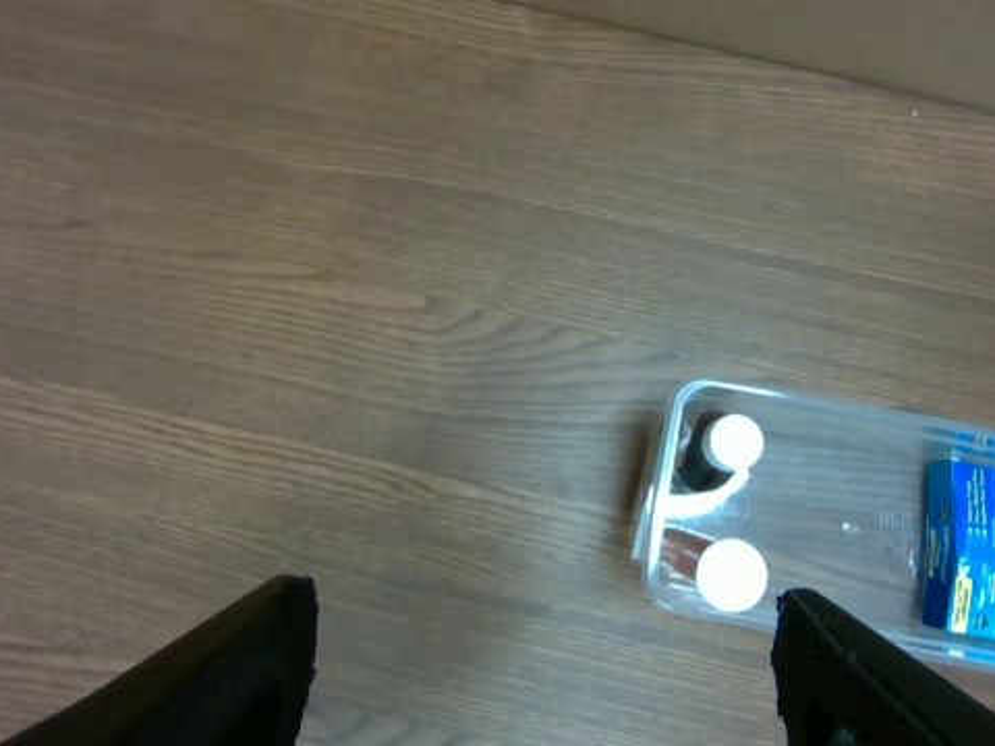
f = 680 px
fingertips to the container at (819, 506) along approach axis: 31.9 cm
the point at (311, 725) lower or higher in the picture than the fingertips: Lower
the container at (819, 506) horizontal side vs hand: Right
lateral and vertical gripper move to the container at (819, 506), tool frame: 19.6 cm to the right and 22.3 cm down
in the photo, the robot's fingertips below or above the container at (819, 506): Below
